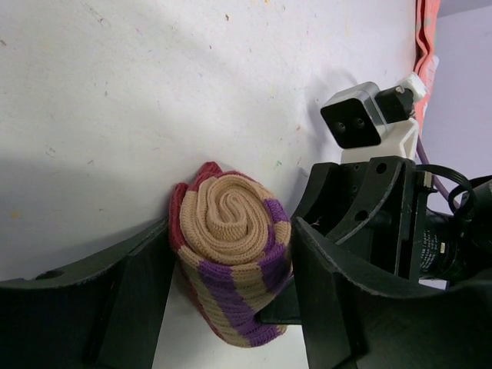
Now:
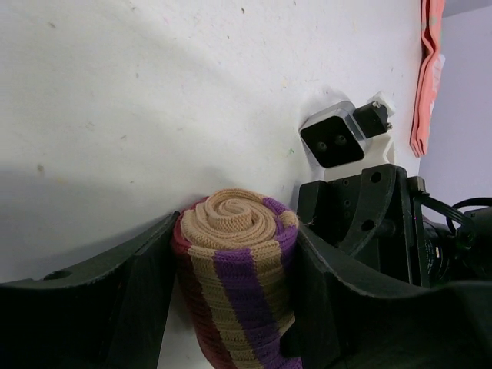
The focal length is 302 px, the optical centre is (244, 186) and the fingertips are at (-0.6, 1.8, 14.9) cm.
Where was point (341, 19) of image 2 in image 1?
[334, 23]
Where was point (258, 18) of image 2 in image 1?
[244, 25]
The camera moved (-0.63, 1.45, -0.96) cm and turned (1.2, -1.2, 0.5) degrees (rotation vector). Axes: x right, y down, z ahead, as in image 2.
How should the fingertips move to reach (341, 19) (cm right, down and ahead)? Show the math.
In image 1: (334, 23)
Lens distortion: small
Without the rotation = (334, 23) rotated by (-1.2, 1.2, -0.5) degrees = (338, 29)
Parallax in y = 29 − 19 = 10 px
Pixels from centre = 29 − 186 = -157 px
Depth = (focal length × move down − pixels from centre × move ahead) ÷ parallax = (302 × 1.45 − (-157) × (-0.96)) ÷ 10 = (437.9 − 150.72) ÷ 10 = 287.18 ÷ 10 = 28.7 cm
Right of the camera ≈ 9.3 cm
Down from the camera ≈ -16.1 cm
From the fingertips = (right, down, depth) − fingertips = (9.3, -16.1, 28.7) − (-0.6, 1.8, 14.9) = (9.9, -17.9, 13.8) cm
Is that point where the fingertips would close? no
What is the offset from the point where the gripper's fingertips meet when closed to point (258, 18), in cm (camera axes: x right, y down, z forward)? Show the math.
In image 1: (244, 25)
Lens distortion: small
Without the rotation = (244, 25) rotated by (-1.2, 1.2, -0.5) degrees = (249, 33)
Parallax in y = 33 − 18 = 15 px
Pixels from centre = 33 − 186 = -153 px
Depth = (focal length × move down − pixels from centre × move ahead) ÷ parallax = (302 × 1.45 − (-153) × (-0.96)) ÷ 15 = (437.9 − 146.88) ÷ 15 = 291.02 ÷ 15 = 19.4 cm
Right of the camera = (x − centre x) × depth ÷ focal length = (258 − 244) × 19.4 ÷ 302 = 0.9 cm
Down from the camera = (y − centre y) × depth ÷ focal length = (18 − 186) × 19.4 ÷ 302 = -10.8 cm
From the fingertips = (right, down, depth) − fingertips = (0.9, -10.8, 19.4) − (-0.6, 1.8, 14.9) = (1.5, -12.6, 4.5) cm
Is that point where the fingertips would close? no
